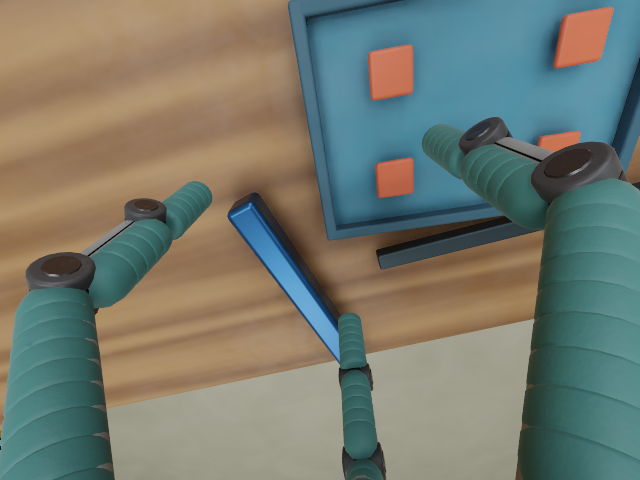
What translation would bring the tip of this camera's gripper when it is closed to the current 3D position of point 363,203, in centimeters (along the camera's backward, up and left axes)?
(-4.3, 2.0, -2.7)

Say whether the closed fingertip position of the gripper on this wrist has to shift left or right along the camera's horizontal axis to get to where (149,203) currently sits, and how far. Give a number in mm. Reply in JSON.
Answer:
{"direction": "left", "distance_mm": 73}

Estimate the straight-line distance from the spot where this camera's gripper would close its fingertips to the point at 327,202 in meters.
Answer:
0.04

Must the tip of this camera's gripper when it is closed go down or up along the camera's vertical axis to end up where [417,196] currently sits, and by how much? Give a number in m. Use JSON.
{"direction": "up", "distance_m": 0.025}

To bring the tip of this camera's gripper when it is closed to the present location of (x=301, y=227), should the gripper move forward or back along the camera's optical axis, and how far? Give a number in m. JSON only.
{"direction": "forward", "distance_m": 0.072}

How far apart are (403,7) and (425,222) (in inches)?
4.95

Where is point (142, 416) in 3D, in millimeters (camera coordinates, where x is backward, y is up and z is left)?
(-1828, -1099, 1105)

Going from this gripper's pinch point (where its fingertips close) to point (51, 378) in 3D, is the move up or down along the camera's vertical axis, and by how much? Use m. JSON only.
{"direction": "down", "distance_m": 0.034}

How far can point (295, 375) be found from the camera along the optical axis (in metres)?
1.65

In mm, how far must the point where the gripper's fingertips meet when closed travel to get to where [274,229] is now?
63

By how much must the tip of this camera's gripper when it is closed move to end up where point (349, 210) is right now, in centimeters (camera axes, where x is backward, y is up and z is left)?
(-4.6, 1.5, -1.8)

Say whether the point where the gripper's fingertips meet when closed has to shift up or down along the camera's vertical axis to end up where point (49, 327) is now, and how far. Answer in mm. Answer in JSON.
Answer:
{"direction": "down", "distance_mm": 26}

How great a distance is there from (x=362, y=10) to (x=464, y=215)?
139 millimetres

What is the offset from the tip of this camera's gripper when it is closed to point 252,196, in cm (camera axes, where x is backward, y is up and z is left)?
(-4.5, 2.5, 5.3)

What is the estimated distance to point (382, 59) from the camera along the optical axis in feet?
0.51

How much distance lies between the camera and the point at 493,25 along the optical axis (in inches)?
6.29

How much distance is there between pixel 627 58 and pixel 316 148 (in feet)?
0.61

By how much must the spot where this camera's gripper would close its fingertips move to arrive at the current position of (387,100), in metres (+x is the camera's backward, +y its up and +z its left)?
(-0.011, 0.078, -0.037)

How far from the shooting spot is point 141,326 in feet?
0.96

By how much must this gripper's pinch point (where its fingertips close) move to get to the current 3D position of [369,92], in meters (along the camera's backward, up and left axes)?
(-0.008, 0.082, -0.026)
